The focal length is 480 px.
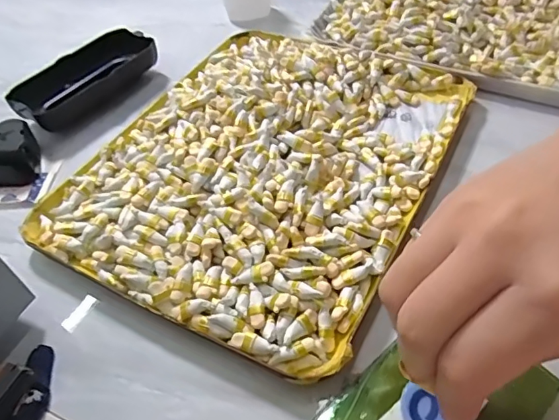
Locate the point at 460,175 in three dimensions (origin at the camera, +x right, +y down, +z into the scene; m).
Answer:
(0.110, -0.021, 0.287)

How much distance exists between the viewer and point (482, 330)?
0.140 meters

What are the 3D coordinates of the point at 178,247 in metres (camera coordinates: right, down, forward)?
(-0.053, 0.020, 0.252)

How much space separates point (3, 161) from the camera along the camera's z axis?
1.015ft

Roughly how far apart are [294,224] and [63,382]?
134 millimetres

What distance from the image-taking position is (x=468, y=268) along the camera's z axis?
14.5 cm

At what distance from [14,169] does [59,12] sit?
0.240 metres

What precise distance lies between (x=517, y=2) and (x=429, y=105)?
136 mm

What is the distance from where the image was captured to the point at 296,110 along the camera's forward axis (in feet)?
1.027

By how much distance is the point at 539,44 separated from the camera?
34.1 cm

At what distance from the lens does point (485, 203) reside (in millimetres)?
153

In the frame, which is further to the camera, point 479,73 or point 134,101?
point 134,101

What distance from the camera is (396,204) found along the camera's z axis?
267mm

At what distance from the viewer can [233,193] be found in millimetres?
264

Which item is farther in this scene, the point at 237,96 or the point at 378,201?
the point at 237,96

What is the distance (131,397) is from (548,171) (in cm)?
19.7

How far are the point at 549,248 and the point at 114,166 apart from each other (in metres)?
0.251

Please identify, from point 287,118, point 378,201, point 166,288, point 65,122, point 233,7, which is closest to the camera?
point 166,288

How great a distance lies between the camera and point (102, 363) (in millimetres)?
233

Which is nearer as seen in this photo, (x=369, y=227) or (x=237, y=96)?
(x=369, y=227)

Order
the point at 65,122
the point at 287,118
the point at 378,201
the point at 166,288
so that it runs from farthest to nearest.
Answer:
the point at 65,122, the point at 287,118, the point at 378,201, the point at 166,288

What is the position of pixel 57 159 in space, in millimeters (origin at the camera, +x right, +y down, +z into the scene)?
(-153, -35, 334)

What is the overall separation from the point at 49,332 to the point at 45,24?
1.118ft
